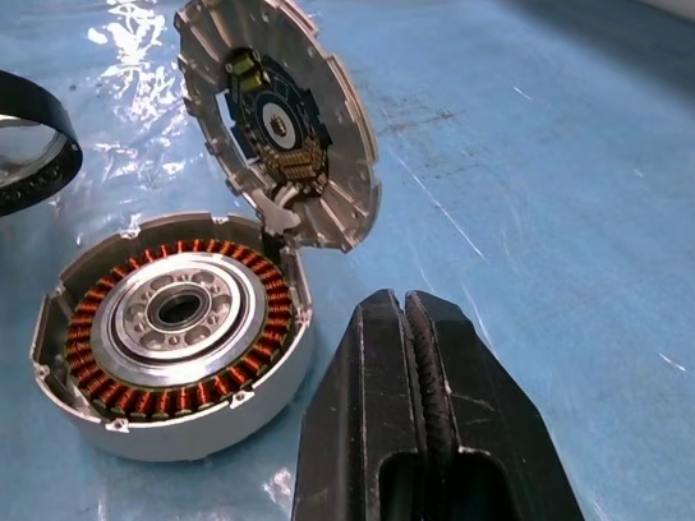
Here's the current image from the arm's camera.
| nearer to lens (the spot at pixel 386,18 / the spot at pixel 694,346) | The spot at pixel 694,346. |
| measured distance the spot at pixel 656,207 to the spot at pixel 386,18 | 29 cm. |
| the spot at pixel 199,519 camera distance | 16 cm. |
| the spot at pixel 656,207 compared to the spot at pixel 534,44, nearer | The spot at pixel 656,207. |
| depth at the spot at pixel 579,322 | 22 cm. |
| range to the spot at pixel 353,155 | 14 cm. |
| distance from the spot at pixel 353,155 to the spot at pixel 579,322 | 14 cm. |
